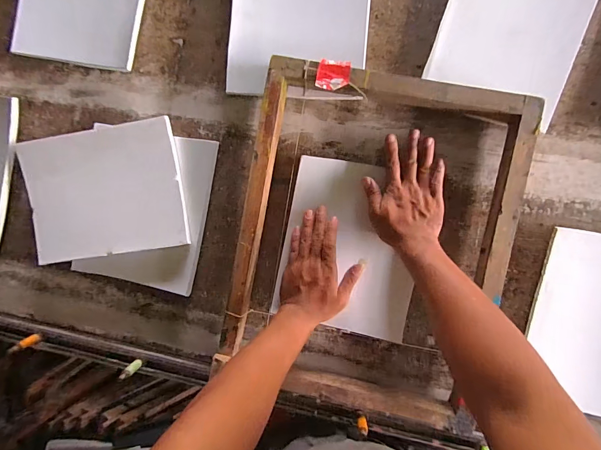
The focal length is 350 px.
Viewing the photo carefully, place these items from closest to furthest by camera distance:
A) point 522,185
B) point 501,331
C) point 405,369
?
point 501,331 → point 522,185 → point 405,369

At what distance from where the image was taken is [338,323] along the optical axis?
22.33 inches

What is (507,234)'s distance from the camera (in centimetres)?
49.4

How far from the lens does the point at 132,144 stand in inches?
23.14

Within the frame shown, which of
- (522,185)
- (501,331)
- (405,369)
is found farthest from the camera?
(405,369)

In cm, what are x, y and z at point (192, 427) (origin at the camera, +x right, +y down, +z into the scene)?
(-10.3, 19.3, 34.3)

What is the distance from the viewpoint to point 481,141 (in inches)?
21.36

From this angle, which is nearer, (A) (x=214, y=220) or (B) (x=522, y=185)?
(B) (x=522, y=185)

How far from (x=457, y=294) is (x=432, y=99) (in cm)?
28.1

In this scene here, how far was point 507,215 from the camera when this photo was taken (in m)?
0.493

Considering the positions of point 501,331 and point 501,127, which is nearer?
point 501,331

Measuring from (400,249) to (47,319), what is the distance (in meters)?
0.626

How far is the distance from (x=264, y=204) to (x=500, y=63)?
1.382 ft

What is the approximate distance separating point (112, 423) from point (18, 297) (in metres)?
0.645

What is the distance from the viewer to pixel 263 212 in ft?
1.858

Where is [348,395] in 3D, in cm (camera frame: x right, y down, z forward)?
(7.4, 25.9, 53.6)

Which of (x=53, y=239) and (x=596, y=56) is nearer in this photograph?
(x=596, y=56)

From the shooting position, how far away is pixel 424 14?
1.758 feet

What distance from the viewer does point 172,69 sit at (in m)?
0.603

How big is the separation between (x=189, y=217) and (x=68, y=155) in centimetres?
22.4

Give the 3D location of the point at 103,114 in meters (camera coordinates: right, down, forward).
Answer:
(-0.341, -0.192, 0.617)

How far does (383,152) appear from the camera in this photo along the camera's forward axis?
0.554m

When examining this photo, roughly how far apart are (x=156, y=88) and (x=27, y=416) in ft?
3.528
